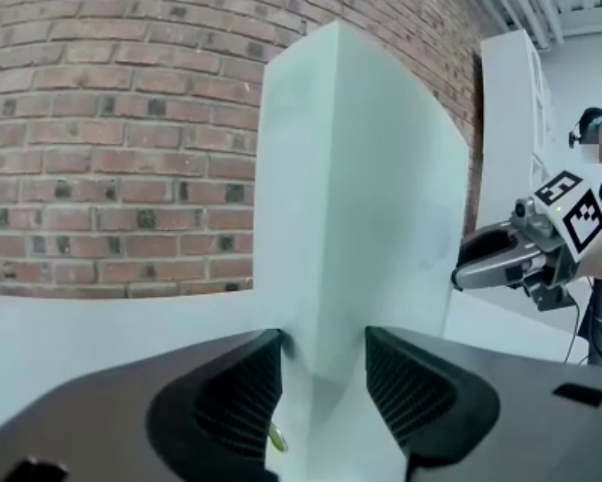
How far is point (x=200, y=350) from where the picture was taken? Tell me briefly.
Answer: Close to 0.075 m.
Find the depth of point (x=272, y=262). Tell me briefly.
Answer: Estimated at 0.108 m.
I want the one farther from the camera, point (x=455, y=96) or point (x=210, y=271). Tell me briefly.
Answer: That would be point (x=455, y=96).
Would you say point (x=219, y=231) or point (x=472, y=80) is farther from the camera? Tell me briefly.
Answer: Point (x=472, y=80), by depth.
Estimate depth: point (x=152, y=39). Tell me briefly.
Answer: Somewhere near 0.342 m.
